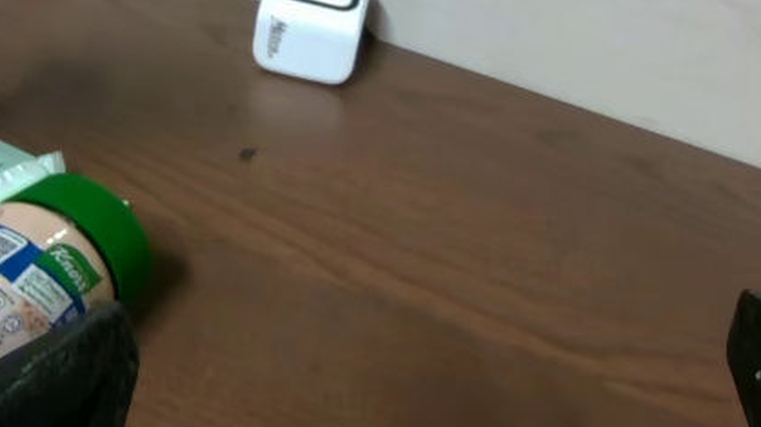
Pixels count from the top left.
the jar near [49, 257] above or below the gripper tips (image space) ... above
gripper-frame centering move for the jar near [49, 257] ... 13.8 cm to the left and 6.0 cm down
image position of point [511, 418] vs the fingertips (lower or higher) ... lower
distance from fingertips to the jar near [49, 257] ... 18.4 cm
